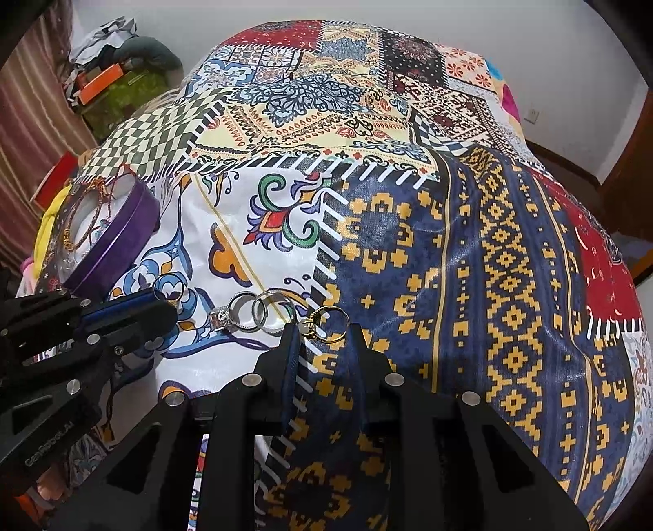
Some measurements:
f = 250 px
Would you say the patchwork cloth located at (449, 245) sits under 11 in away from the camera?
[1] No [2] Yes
[2] Yes
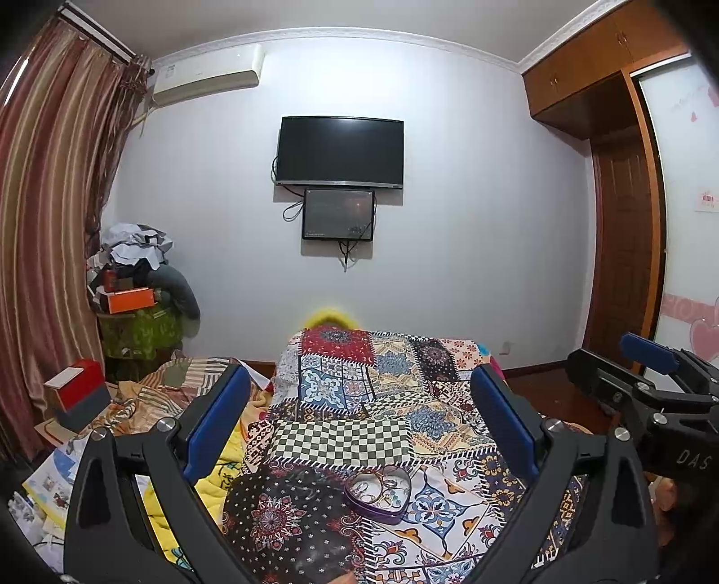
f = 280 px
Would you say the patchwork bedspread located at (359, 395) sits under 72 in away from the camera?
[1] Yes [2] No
[1] Yes
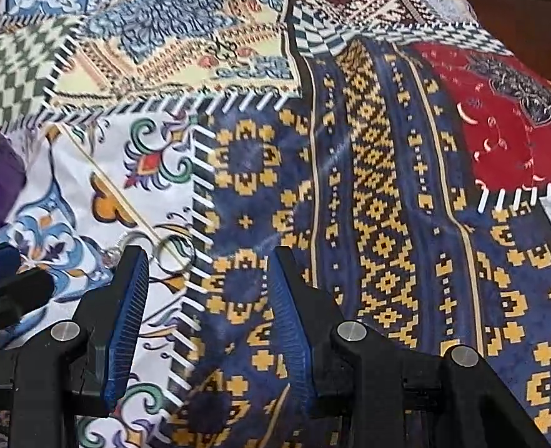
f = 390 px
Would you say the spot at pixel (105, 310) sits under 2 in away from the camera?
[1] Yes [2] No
[2] No
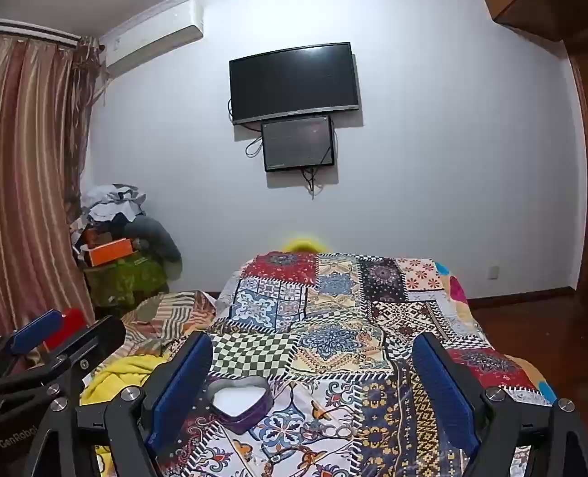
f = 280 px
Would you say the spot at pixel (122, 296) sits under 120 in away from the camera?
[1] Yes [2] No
[1] Yes
